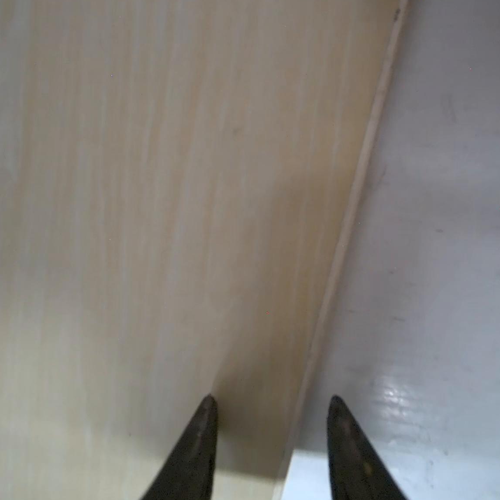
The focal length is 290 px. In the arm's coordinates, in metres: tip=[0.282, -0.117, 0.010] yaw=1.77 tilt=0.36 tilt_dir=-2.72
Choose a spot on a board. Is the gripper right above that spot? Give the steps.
Board: pixel (113, 150)
Going straight down, the gripper lands at: (270, 411)
Offset right in the picture ≈ -0.046 m
Offset up in the picture ≈ 0.077 m
Picture right, in the arm's axes = (cos(yaw), sin(yaw)) = (cos(1.77), sin(1.77)) = (-0.198, 0.980)
Picture up, in the arm's axes = (-sin(yaw), cos(yaw)) = (-0.980, -0.198)
Move = offset right × picture right + offset up × picture up = -0.046 × (-0.198, 0.980) + 0.077 × (-0.980, -0.198) = (-0.066, -0.060) m
Goal = tip + move = (0.282, -0.117) + (-0.066, -0.060) = (0.216, -0.177) m
Length of the move = √((-0.066)² + (-0.060)²) = 0.089 m
Lined up (within 0.02 m)? 0.089 ≥ 0.02, so no
